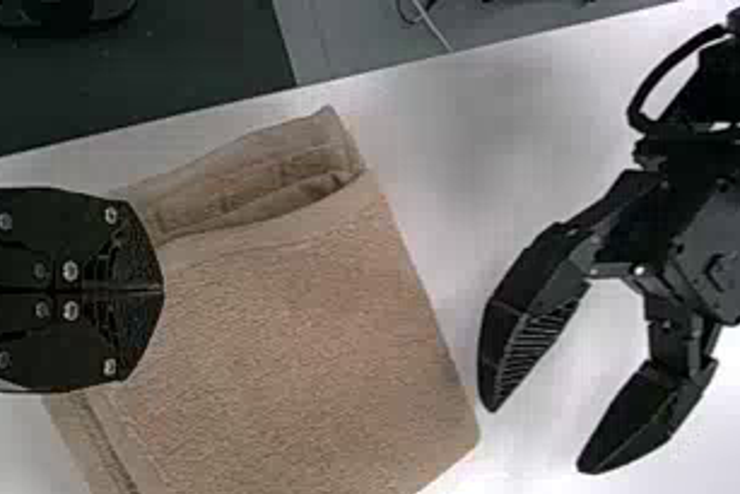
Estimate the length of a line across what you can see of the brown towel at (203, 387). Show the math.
Real size ≈ 17.9 cm
Endpoints: (70, 445), (422, 293)
Apparent size = √((422 − 70)² + (445 − 293)²) = 383 px
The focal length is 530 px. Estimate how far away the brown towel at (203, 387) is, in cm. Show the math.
Distance from the camera = focal length × real size ÷ apparent size = 530 × 17.9 ÷ 383 = 24.8 cm
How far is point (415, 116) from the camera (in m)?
0.321
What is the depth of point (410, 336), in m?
0.279
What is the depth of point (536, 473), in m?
0.362
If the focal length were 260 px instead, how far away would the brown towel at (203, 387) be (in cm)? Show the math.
Distance from the camera = focal length × real size ÷ apparent size = 260 × 17.9 ÷ 383 = 12.2 cm
